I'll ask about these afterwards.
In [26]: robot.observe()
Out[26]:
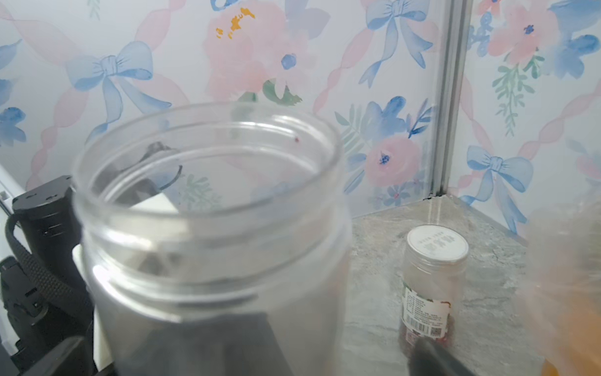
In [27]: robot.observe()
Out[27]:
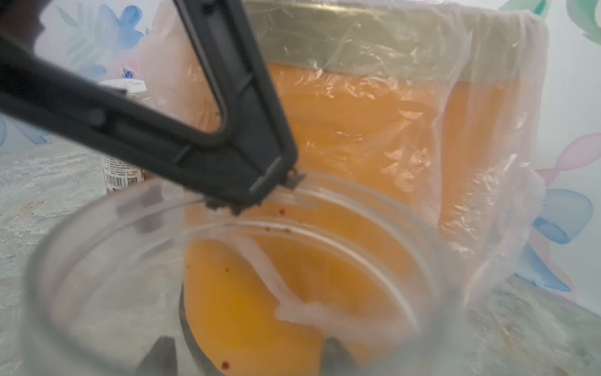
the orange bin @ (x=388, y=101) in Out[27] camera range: 15.6 cm
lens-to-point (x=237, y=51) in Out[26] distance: 61.6 cm
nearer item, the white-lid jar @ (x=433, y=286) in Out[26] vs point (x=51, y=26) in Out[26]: the white-lid jar @ (x=433, y=286) in Out[26]
